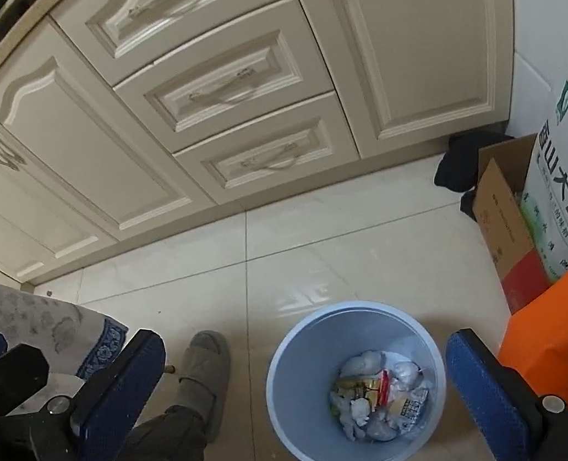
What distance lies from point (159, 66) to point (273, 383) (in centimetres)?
60.5

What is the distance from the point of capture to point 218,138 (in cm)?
75.9

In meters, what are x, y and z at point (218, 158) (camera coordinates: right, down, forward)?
(-0.163, -0.178, 0.813)

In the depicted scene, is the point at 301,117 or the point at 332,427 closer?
the point at 332,427

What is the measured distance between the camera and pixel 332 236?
2.887 feet

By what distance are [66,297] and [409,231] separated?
1.324 meters

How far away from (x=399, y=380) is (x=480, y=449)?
9.39 inches

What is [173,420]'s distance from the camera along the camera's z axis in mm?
522

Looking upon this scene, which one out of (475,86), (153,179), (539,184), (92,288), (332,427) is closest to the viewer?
(539,184)

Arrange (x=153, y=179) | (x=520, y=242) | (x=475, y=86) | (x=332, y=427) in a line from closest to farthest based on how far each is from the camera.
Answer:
(x=520, y=242) < (x=332, y=427) < (x=475, y=86) < (x=153, y=179)

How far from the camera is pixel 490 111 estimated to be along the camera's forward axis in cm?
70.2

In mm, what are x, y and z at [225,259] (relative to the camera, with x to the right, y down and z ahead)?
(-170, 83, 973)

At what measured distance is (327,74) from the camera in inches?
25.00

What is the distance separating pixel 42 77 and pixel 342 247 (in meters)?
0.830

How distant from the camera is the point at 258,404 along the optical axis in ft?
2.354

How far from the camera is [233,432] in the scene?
2.295 feet

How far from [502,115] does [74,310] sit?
992 mm

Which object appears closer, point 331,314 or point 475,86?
point 331,314

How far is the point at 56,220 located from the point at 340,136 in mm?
927

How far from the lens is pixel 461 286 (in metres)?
0.687

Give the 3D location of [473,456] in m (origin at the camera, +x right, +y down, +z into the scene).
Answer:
(0.367, 0.448, 0.482)

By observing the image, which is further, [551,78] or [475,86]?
[475,86]

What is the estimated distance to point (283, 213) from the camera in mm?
974
